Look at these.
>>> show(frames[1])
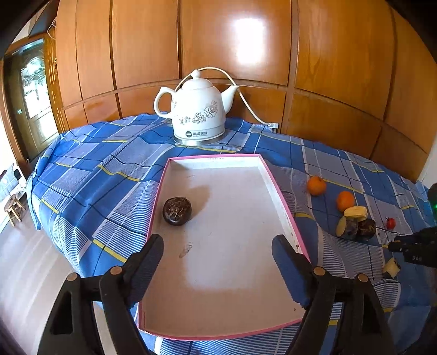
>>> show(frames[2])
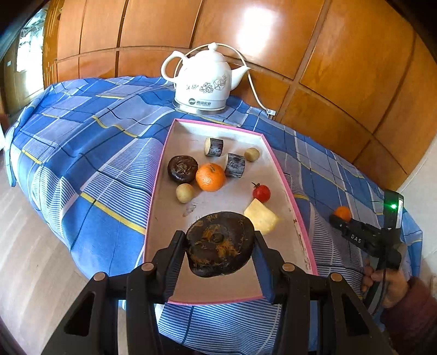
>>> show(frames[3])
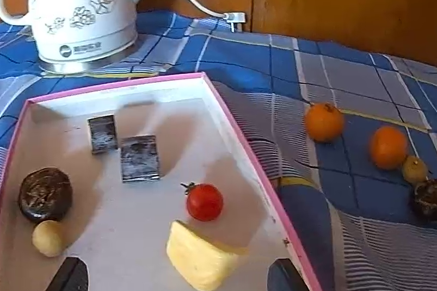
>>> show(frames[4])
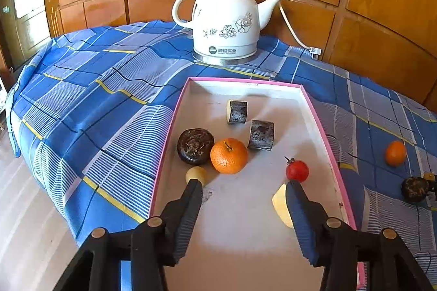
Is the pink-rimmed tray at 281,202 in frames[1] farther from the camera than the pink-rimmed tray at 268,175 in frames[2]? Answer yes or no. no
